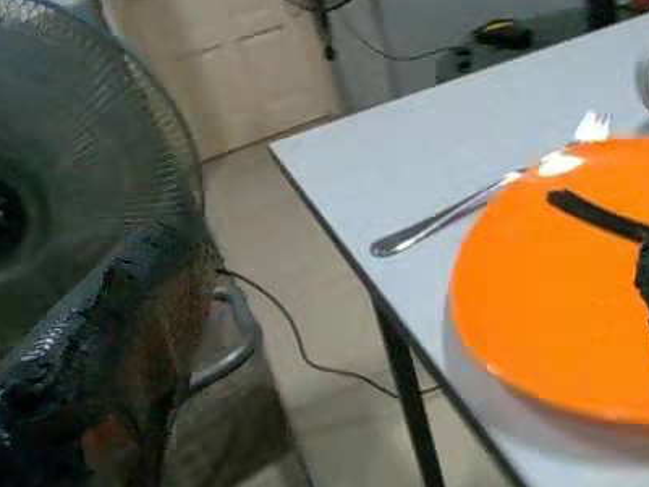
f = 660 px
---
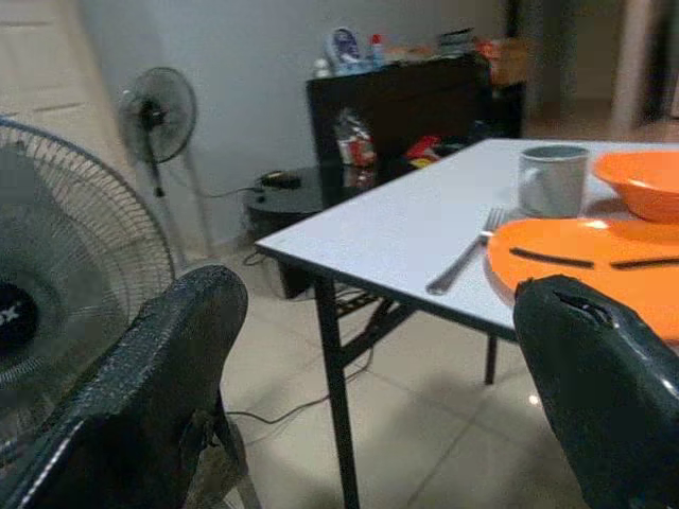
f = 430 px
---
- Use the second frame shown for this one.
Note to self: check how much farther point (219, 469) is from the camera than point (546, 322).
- Seen from the camera, point (219, 469) lies further off than point (546, 322) by about 22.6 inches.
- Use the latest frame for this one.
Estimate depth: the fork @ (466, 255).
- The distance between the lens and the fork @ (466, 255) is 18.6 inches.
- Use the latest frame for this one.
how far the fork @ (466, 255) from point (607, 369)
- The segment joining the fork @ (466, 255) and point (607, 369) has a length of 16.3 inches.
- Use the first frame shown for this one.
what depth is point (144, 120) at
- The distance between the lens and point (144, 120) is 26.9 inches.
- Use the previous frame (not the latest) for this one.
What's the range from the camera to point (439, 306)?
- The photo places point (439, 306) at a depth of 13.0 inches.
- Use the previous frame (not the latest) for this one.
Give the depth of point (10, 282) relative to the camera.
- The z-distance from the camera to point (10, 282) is 26.9 inches.
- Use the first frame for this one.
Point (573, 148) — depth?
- The camera sees point (573, 148) at a depth of 15.5 inches.
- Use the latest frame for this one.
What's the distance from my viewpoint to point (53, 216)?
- The camera is separated from point (53, 216) by 19.8 inches.
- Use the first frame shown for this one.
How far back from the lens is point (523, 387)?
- Point (523, 387) sits 9.8 inches from the camera.
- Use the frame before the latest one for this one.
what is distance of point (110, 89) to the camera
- The photo places point (110, 89) at a depth of 26.2 inches.
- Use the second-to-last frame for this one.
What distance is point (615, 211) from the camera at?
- The z-distance from the camera to point (615, 211) is 13.5 inches.
